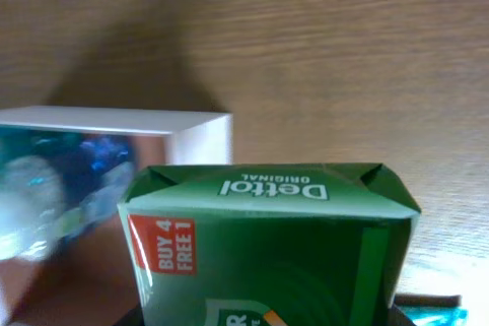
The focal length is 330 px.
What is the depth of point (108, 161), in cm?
28.1
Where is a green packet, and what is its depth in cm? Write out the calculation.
Pixel: (268, 243)
Edge pixels: (134, 264), (401, 264)
Size in pixels = 401 - 134 = 267 px
True size ≈ 5.0 cm
Depth = focal length * true size / size in pixels = 330 * 5.0 / 267 = 6.2 cm
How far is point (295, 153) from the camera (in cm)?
26.0
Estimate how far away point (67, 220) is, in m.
0.24
